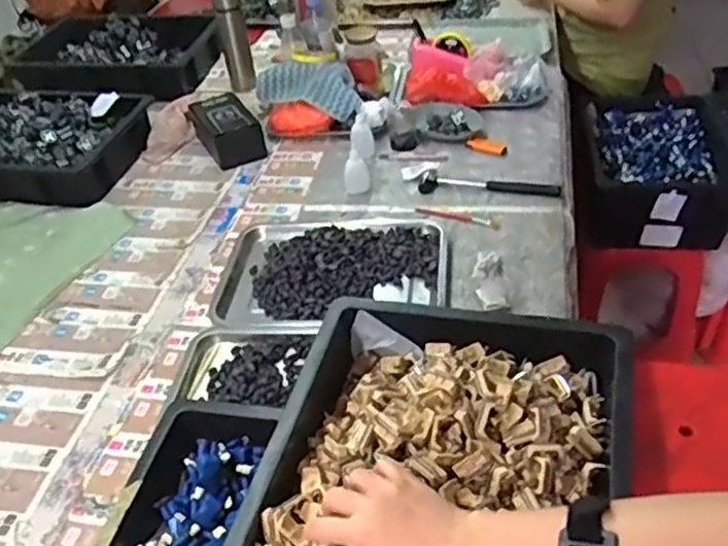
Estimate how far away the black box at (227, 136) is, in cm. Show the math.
Opposite edges: (215, 95), (238, 167)
True span ~ 15.6 cm
Apparent span = sqrt((238 - 215)**2 + (167 - 95)**2) = 76 px
Focal length ~ 680 px
Depth = focal length * true span / apparent span = 680 * 15.6 / 76 = 139.6 cm
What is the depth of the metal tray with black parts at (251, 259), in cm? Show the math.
Opposite edges: (220, 279), (449, 266)
True span ~ 36.6 cm
Apparent span = sqrt((449 - 220)**2 + (279 - 266)**2) = 229 px
Depth = focal length * true span / apparent span = 680 * 36.6 / 229 = 108.7 cm
